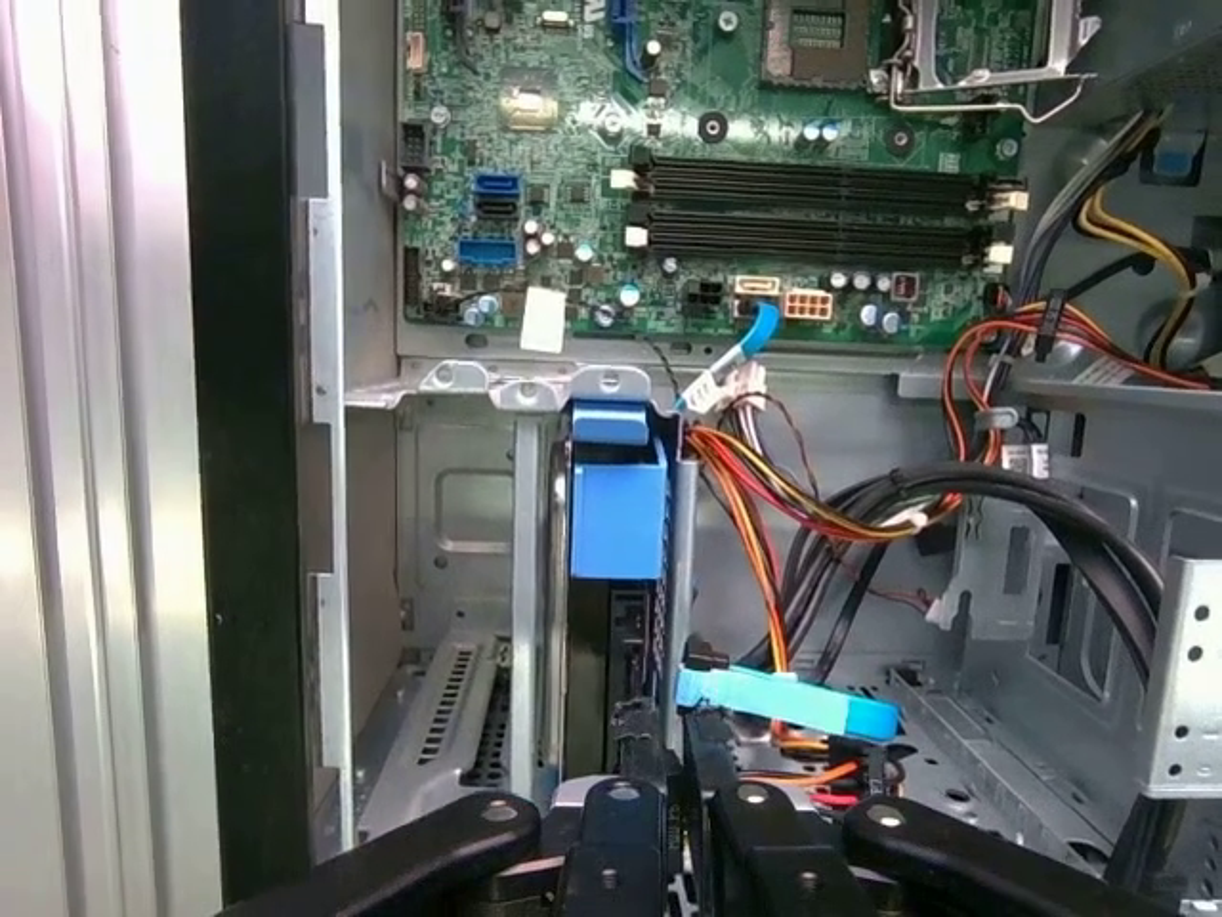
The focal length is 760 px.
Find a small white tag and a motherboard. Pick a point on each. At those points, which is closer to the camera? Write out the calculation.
Small white tag: at (545, 304), depth ≈ 26.1 cm
Motherboard: at (663, 163), depth ≈ 29.5 cm
Compare the depths: 26.1 < 29.5
Closer to the camera: small white tag
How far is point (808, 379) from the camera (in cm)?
32.9
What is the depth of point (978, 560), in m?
0.29
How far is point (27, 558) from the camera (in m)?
0.33
